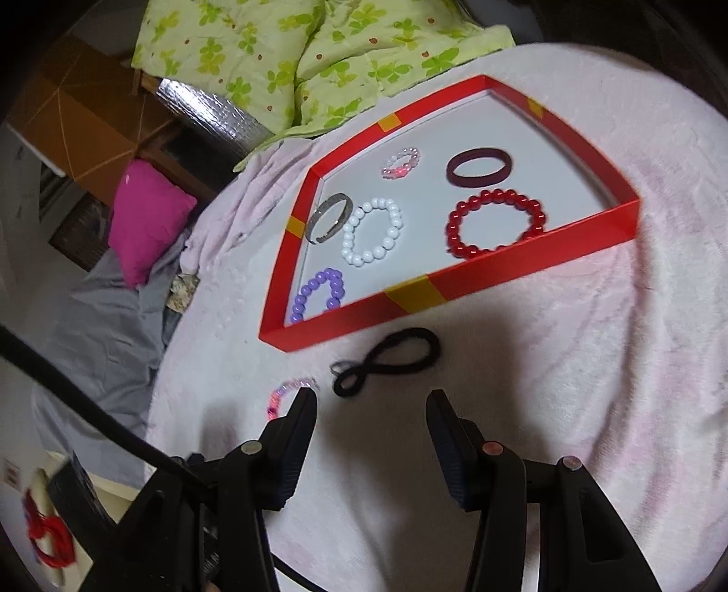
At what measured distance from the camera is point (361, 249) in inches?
8.68

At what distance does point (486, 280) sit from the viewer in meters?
0.137

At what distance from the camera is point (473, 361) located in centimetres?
13.3

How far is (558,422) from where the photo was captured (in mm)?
95

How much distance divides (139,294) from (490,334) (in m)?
0.915

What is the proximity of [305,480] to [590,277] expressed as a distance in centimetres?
21.1

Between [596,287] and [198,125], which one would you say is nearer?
[596,287]

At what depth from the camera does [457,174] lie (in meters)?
0.192

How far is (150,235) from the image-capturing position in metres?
0.645

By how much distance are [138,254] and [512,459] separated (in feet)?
3.267

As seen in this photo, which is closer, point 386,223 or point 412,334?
point 412,334

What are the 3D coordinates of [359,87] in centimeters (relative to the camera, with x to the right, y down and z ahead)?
(-2.3, -57.1, 50.6)

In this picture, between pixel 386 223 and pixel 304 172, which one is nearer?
pixel 386 223

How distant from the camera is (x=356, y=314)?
6.65 inches

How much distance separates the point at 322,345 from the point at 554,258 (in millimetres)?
165

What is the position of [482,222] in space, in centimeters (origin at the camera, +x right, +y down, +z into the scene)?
(7.3, -6.3, 16.1)

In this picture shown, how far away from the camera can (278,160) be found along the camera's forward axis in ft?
1.651

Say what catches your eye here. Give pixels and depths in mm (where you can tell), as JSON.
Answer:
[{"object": "silver bangle", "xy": [330, 217]}, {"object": "white bead bracelet", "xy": [371, 232]}, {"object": "purple bead bracelet", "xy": [321, 292]}, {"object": "pale blanket", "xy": [614, 364]}, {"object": "small pink bead ring", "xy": [400, 163]}, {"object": "red box", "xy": [500, 278], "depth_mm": 135}]
